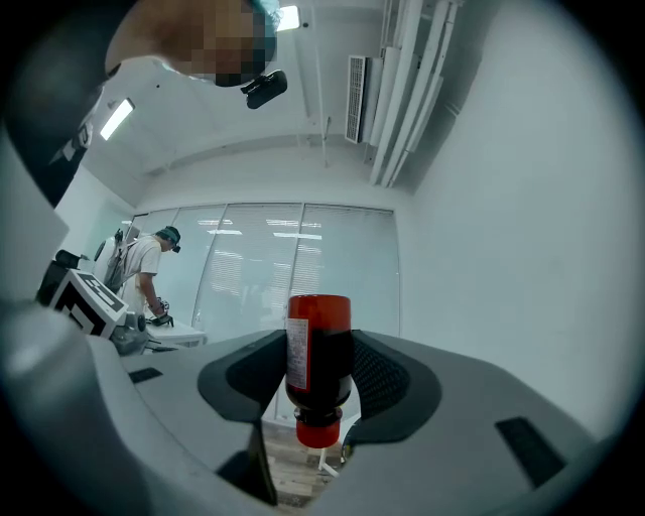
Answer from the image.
[request] How far from the camera would you say the point at (x=212, y=175) is? Reply in plain English.
[reply] Depth: 2.2 m.
[request] How far from the camera would you say the point at (x=340, y=278) is? Reply in plain English.
[reply] Depth: 1.5 m.
[request] How far from the camera would you say the point at (x=437, y=247) is? Reply in plain English.
[reply] Depth: 1.2 m.
[request] How far from the camera would you say the point at (x=252, y=159) is? Reply in plain English.
[reply] Depth: 2.2 m.
